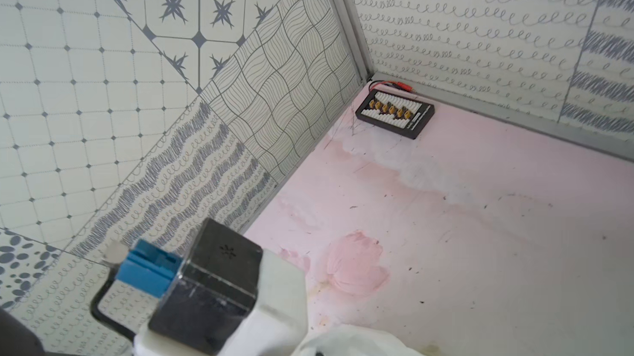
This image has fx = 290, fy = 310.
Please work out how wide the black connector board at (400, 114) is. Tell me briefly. Approximately 7.3 cm.
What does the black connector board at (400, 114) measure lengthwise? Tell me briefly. Around 14.1 cm long.
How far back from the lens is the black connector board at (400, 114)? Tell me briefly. Close to 56.5 cm.
